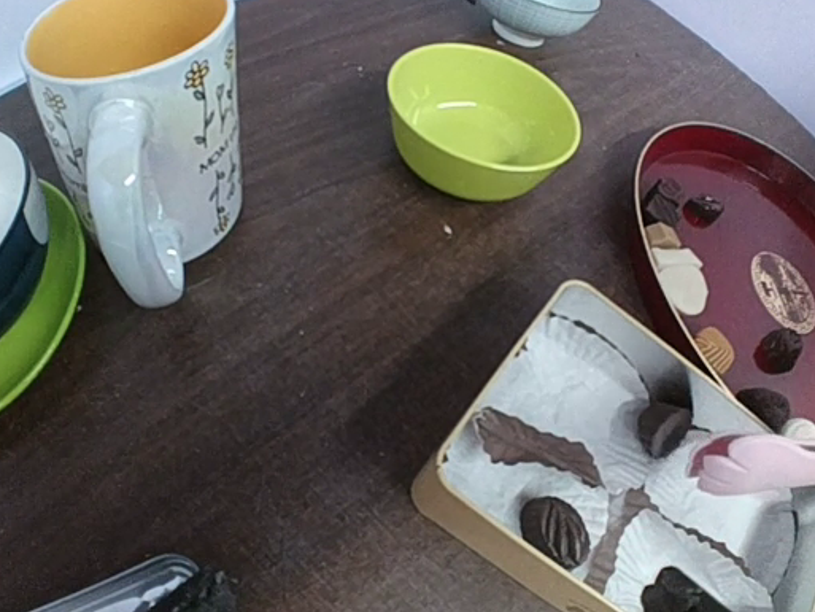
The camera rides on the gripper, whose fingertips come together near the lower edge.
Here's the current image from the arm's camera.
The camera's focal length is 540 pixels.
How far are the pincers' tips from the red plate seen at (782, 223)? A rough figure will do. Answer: 0.44 metres
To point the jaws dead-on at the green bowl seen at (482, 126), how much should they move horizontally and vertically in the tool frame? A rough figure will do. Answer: 0.03 metres to the right, 0.07 metres up
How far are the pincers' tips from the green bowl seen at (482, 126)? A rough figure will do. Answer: 0.30 metres
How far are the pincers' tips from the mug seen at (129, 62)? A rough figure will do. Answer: 0.24 metres
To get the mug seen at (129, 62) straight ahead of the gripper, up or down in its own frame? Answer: up
